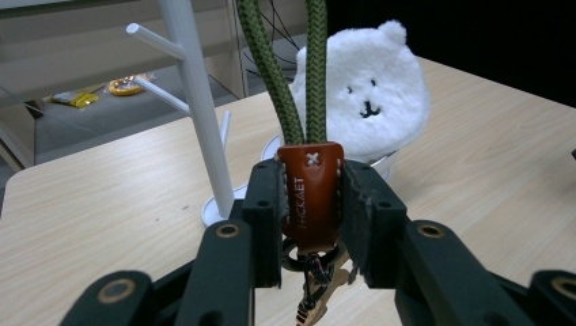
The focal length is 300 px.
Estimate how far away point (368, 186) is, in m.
0.086
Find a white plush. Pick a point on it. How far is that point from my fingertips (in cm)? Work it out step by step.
Where the fingertips would meet: pixel (314, 179), depth ≈ 11.2 cm
White plush: pixel (376, 91), depth ≈ 29.4 cm
Ahead = object depth - fingertip depth = 29.4 - 11.2 = 18.2 cm
Right of the fingertips ≈ 8.0 cm
Down from the fingertips ≈ -7.7 cm
Distance = √(ahead² + right² + down²) = √(18.2² + 8.0² + (-7.7)²) = 21.3 cm
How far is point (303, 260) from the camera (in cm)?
10.7
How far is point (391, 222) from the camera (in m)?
0.075
